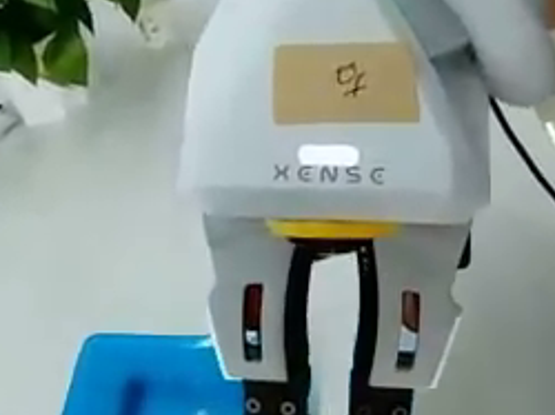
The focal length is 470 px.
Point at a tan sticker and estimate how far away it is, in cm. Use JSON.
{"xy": [325, 81], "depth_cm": 7.8}
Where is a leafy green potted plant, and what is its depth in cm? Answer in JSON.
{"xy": [5, 12], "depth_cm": 39.4}
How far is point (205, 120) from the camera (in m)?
0.09
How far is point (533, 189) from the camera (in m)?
0.39
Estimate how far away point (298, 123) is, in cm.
7.8
